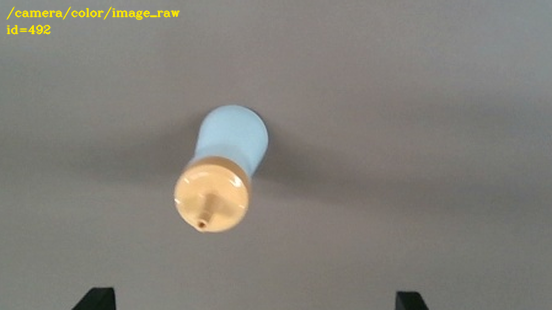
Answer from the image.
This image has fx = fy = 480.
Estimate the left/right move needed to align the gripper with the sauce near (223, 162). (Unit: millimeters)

left: 37 mm

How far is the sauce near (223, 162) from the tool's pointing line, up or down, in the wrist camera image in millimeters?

up: 12 mm

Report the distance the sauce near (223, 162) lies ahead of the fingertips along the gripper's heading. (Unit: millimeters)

188 mm

